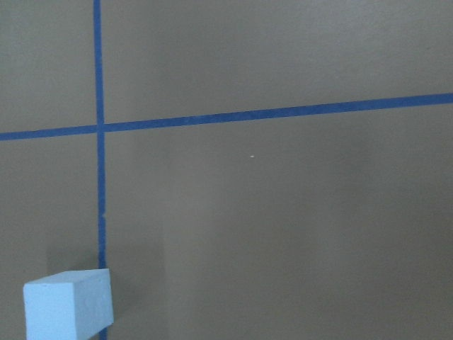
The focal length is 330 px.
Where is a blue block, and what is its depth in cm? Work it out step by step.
Pixel: (68, 304)
Edges: (24, 309), (111, 302)
Size in pixels = √((111 - 24)² + (309 - 302)²) = 87 px
Actual size ≈ 8.1 cm
Distance from the camera = focal length × actual size / size in pixels = 330 × 8.1 / 87 = 30.7 cm
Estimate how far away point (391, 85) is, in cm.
31.3
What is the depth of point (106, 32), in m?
0.374
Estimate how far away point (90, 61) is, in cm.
37.6
